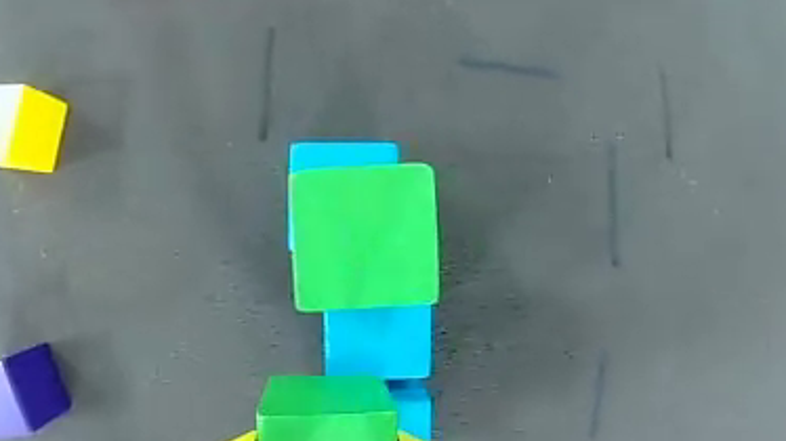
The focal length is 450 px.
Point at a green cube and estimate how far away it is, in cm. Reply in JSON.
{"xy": [364, 219], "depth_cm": 8.8}
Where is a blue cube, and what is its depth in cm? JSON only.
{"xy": [368, 343], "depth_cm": 12.0}
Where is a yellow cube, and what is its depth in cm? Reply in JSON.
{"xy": [15, 124], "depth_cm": 12.0}
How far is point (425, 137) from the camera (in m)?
0.14
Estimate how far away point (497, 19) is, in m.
0.14
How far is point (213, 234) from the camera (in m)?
0.15
